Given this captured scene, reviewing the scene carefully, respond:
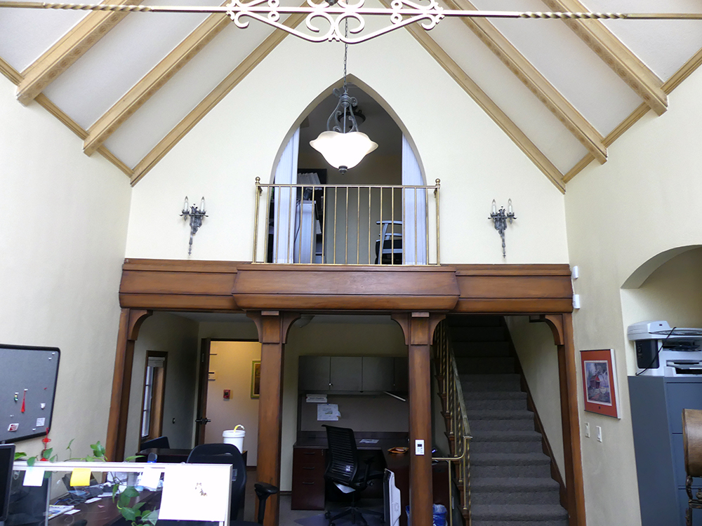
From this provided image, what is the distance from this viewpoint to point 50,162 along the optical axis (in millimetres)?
3951

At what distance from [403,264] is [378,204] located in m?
3.27

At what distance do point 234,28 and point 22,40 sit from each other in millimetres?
2014

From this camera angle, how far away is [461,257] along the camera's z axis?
512 centimetres

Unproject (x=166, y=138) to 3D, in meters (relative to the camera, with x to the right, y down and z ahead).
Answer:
(-1.86, -1.25, 5.28)

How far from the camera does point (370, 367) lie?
7.51m

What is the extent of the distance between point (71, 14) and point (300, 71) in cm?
243

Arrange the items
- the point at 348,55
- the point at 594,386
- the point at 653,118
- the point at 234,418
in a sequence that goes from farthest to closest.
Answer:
the point at 234,418
the point at 348,55
the point at 594,386
the point at 653,118

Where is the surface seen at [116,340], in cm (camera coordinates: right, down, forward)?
(-224, 74, 502)

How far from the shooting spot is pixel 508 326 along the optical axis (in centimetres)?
745

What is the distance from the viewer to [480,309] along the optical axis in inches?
196

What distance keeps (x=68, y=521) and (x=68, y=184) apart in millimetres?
2479

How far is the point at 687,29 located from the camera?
323 cm

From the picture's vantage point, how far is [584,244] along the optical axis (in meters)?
4.82

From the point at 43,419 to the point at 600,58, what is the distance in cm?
492

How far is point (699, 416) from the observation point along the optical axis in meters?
2.86

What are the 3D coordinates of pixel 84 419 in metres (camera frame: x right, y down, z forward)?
(-2.27, 1.34, 4.49)

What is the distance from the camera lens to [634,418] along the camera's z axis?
395 centimetres

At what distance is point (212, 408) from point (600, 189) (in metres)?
7.48

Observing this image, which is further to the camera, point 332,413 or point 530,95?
point 332,413

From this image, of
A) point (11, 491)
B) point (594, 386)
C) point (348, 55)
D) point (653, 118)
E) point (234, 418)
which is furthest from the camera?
point (234, 418)

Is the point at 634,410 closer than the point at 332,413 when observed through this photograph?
Yes

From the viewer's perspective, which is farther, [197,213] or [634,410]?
[197,213]
